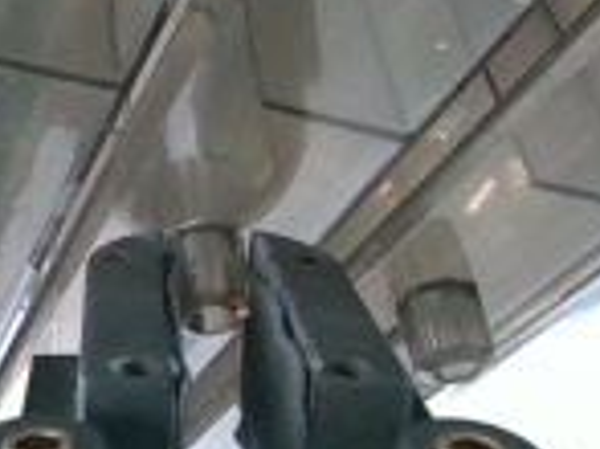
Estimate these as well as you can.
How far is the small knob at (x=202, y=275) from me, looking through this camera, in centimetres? Maybe 8.7 cm.
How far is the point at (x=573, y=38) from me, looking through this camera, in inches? It's roughly 3.0 in from the lens.
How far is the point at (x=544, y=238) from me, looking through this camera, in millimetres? 98 mm.
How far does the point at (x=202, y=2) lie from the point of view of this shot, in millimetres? Its depth is about 66 mm.
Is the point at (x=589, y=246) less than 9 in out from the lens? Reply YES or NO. YES.
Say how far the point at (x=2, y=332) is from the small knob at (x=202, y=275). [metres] It comes to 0.026 m.
